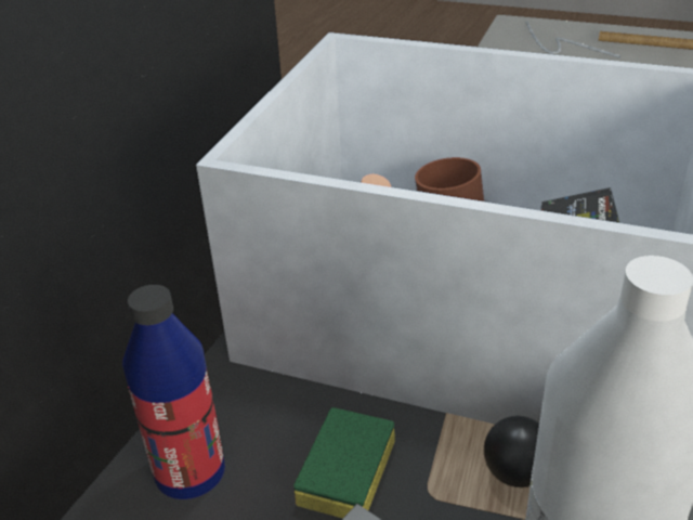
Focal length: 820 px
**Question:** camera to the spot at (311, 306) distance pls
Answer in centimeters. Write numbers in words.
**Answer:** Seventy-two centimetres.

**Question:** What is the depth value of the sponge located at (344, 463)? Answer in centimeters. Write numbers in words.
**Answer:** Sixty-six centimetres.

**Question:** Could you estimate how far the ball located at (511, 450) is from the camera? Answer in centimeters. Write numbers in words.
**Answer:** Sixty-three centimetres.

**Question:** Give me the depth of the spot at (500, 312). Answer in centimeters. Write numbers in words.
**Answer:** Sixty-five centimetres.

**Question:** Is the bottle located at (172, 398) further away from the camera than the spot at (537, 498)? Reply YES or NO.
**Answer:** YES.

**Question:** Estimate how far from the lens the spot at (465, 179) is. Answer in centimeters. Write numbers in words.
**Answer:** Ninety centimetres.

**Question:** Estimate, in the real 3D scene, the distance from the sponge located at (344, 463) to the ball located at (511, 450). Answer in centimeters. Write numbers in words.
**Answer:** Thirteen centimetres.

